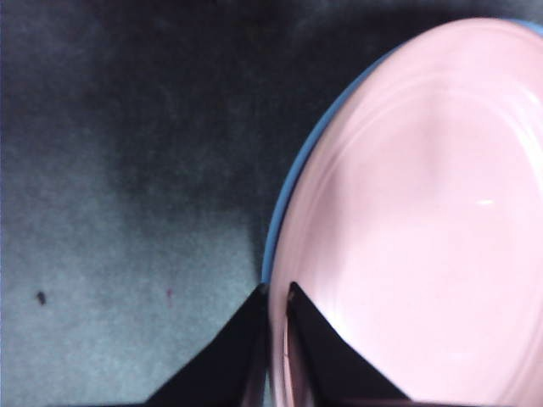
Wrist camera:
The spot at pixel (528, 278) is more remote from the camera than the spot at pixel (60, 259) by 5.5 centimetres.
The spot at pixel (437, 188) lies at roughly 17.0 centimetres from the camera.
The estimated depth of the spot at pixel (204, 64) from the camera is 14.2 centimetres.
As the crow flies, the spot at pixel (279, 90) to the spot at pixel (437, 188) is 8.1 centimetres.
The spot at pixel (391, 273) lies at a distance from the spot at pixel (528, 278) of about 8.2 centimetres.
